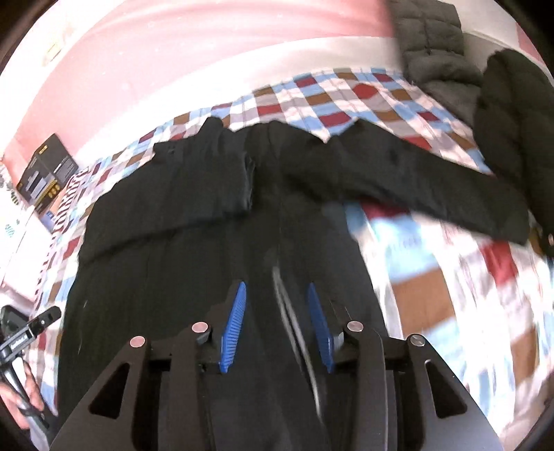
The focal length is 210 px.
### Determine whether the spot at <273, 62> or the spot at <114, 334> is closer to the camera. Tell me briefly.
The spot at <114, 334> is closer.

### Looking at this photo, what's the depth of the spot at <107, 301>? Tell me briefly.
Roughly 0.232 m from the viewpoint.

### What's the distance from my viewpoint to the spot at <187, 320>? Tell me briefly.
0.191 m.

### Which object, the spot at <131, 216> or the spot at <307, 381>, has more distance to the camera? Tell me briefly.
Probably the spot at <131, 216>.

### Give me the depth of the spot at <264, 328>. Tell me briefly.
Its depth is about 0.181 m.

### What's the distance between the spot at <273, 62> and the spot at <307, 381>? Tell me briefly.
Just about 0.818 m.

### How long would a straight line from the spot at <131, 216> to the spot at <187, 320> be? Tell me briefly.
I'd say 0.260 m.

